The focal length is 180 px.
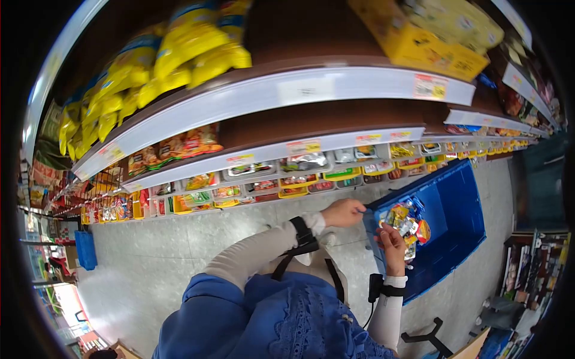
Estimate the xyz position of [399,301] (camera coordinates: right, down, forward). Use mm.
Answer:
(249, 279, 322)

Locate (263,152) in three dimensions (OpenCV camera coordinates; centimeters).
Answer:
(-6.9, -7.0, 38.1)

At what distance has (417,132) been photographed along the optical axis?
37.4 cm

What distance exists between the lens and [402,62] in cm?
15.9

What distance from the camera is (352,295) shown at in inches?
46.81

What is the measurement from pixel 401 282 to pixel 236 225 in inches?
48.07

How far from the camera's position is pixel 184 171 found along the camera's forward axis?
388 mm

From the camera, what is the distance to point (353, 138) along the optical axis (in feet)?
1.251

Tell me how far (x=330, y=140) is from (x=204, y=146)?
0.268 meters

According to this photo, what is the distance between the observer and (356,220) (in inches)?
15.44

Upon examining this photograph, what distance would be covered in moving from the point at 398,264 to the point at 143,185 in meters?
0.718

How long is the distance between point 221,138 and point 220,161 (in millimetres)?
52

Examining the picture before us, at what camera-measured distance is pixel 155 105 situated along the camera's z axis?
0.175 metres

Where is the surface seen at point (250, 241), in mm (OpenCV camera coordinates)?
(-80, 99, 310)

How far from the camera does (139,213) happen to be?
3.693ft

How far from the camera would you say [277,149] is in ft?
1.242
